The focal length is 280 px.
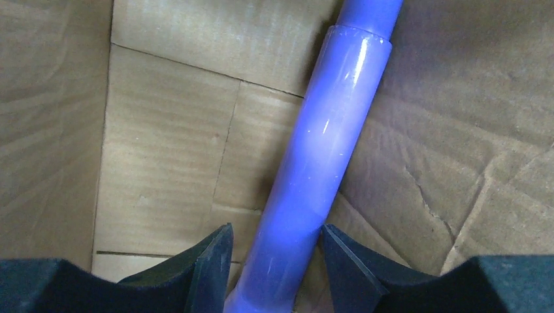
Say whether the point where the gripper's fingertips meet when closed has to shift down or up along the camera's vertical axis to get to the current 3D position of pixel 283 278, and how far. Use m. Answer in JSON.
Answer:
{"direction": "down", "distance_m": 0.021}

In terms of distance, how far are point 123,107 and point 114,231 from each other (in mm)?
70

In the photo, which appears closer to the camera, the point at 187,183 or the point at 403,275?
the point at 403,275

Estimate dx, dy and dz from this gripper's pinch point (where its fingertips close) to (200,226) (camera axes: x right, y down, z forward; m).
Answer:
(-0.046, 0.004, 0.021)

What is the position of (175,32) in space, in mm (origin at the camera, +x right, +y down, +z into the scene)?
(-49, -59, 130)

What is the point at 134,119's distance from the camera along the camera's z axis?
0.457 feet

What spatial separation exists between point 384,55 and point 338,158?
4.9cm

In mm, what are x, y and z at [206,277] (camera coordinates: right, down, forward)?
(-23, 36, 85)

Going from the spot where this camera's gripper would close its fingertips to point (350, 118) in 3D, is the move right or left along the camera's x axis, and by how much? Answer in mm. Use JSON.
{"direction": "right", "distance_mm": 32}

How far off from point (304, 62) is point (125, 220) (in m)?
0.129

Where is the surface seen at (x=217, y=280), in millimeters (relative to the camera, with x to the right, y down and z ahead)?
(-23, 43, 101)

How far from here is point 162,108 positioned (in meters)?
0.140

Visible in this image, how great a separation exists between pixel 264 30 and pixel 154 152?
83mm

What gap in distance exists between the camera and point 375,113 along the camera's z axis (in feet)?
0.445

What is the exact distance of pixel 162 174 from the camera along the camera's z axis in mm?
152

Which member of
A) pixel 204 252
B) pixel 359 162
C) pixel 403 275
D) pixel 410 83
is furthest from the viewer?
pixel 359 162

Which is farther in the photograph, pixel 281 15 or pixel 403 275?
pixel 281 15

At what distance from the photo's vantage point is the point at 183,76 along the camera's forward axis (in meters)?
0.137

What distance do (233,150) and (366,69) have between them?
0.080m

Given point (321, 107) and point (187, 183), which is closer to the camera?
point (321, 107)

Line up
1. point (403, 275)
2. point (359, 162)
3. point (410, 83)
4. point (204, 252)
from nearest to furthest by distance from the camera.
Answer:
point (403, 275) → point (204, 252) → point (410, 83) → point (359, 162)

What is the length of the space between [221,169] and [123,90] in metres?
0.062

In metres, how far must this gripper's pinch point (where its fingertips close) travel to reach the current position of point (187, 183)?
0.056

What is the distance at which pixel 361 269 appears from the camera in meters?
0.080

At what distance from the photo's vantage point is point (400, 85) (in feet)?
0.403

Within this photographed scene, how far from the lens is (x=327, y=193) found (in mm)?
131

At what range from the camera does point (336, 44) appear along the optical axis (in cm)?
12.2
